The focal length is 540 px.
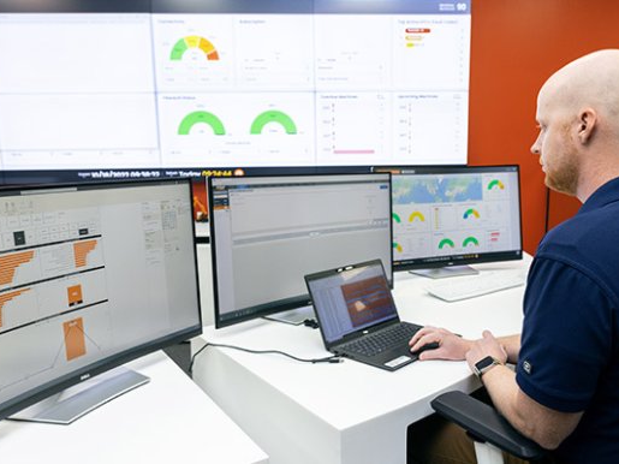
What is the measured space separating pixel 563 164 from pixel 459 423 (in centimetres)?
58

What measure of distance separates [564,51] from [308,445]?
11.9 ft

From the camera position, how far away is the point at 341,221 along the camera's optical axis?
1.60 metres

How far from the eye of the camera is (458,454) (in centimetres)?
122

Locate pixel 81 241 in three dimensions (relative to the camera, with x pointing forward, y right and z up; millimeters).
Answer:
(1080, -446, -18)

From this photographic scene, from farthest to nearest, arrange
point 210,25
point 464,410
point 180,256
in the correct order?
1. point 210,25
2. point 180,256
3. point 464,410

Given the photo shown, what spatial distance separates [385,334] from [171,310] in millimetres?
523

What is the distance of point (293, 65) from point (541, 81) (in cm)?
175

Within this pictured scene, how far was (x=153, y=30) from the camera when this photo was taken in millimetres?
3497

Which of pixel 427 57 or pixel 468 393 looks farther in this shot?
pixel 427 57

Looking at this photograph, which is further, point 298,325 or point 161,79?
point 161,79

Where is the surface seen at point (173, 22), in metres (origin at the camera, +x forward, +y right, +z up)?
(3.49, -0.86, 1.34)

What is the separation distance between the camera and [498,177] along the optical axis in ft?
6.53

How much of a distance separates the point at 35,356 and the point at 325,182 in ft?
2.80

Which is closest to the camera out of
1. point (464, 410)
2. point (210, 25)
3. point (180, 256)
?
point (464, 410)

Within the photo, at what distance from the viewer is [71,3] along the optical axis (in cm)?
347

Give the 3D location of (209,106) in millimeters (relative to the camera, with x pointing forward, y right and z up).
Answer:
(3604, -656, 833)

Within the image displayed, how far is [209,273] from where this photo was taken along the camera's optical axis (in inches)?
69.5

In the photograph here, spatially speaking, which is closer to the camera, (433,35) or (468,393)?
(468,393)

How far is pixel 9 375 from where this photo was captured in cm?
98

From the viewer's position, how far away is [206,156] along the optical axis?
368cm

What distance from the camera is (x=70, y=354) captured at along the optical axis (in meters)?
1.08

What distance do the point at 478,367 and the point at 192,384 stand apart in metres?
0.61
